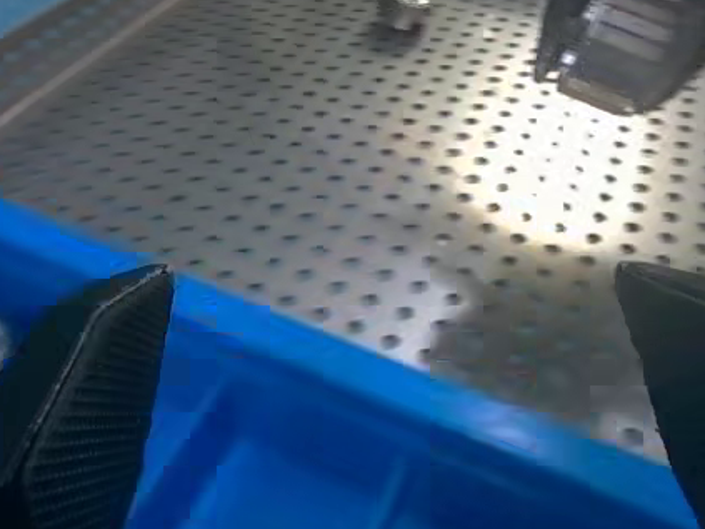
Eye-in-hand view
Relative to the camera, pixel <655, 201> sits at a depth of 12 inches.
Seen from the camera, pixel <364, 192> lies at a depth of 12 inches.
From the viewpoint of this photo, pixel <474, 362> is 10 inches away.
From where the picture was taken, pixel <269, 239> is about 11 inches away.
